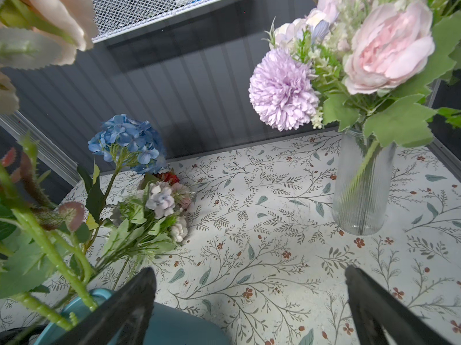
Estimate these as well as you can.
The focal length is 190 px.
Which way must the camera pan, left or right, for the big green leaf seen at <338, 113> to leave the frame without ever passing the middle? Answer: left
A shout from the camera bounces off each object. Which of the blue hydrangea or the big green leaf seen at <338, 113> sends its echo back quicker? Answer: the big green leaf
Starting at the middle of the photo, does the path to the big green leaf seen at <338, 113> head towards or away from the right border? Answer: towards
From the camera's view, which side of the large green leaf seen at <400, 125> should I push, left or right, to slide it toward the blue vase? Answer: right
Sweeping across the picture rightward, which of the large green leaf seen at <400, 125> or the blue vase gets touched last? Answer: the large green leaf
Which way should the wrist camera pan, right or left, to push the blue hydrangea out of the image soonest? Answer: right
